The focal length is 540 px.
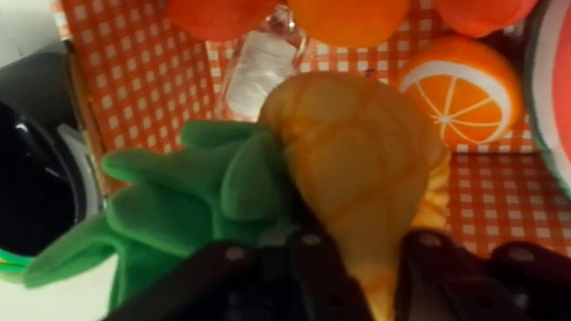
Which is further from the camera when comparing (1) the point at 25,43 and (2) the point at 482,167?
(1) the point at 25,43

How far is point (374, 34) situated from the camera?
0.251 m

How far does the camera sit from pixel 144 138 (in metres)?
0.277

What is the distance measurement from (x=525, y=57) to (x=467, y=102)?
0.096ft

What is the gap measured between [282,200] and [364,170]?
0.024 m

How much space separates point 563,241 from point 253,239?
0.179m

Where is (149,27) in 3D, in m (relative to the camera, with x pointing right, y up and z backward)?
(-0.070, 0.068, -0.270)

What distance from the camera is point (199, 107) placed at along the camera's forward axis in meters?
0.317

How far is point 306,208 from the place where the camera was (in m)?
0.149

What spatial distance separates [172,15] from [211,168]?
5.12 inches

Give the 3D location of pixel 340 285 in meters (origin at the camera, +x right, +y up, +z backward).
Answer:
(0.010, -0.023, -0.104)

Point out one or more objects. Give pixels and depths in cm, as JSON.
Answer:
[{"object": "stuffed pineapple", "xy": [333, 153], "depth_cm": 14.8}]

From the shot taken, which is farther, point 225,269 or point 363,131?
point 363,131

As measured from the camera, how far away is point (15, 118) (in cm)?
36.7

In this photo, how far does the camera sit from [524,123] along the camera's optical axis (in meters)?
0.296

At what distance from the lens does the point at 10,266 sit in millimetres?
402

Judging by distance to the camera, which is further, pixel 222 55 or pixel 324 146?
pixel 222 55

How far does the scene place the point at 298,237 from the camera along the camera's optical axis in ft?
0.425
